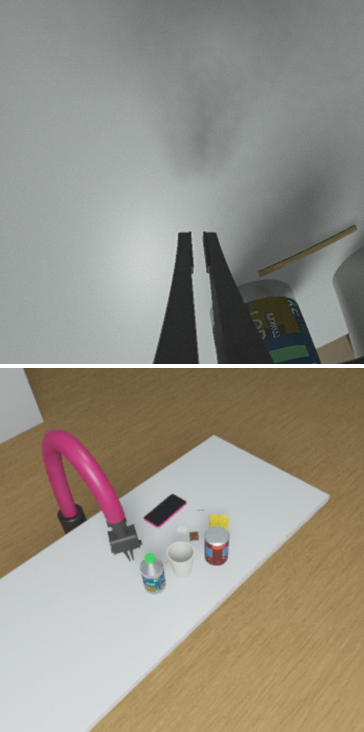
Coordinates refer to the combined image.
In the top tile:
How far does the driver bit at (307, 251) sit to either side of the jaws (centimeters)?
Right by 7.5cm.

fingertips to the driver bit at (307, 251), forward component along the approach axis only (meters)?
About 0.024m.

